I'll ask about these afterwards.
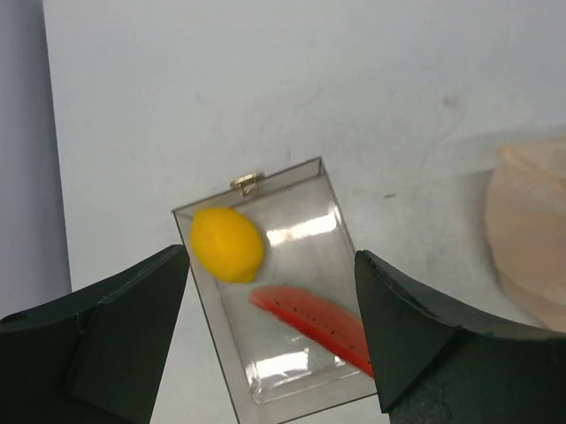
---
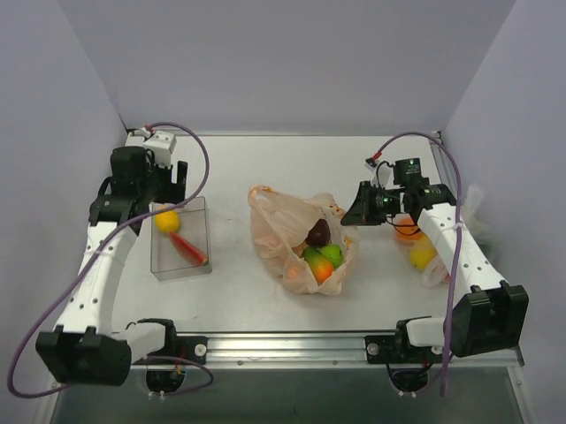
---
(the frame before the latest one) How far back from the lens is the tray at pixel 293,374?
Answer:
37.9cm
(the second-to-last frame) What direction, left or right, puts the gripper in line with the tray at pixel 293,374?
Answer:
right
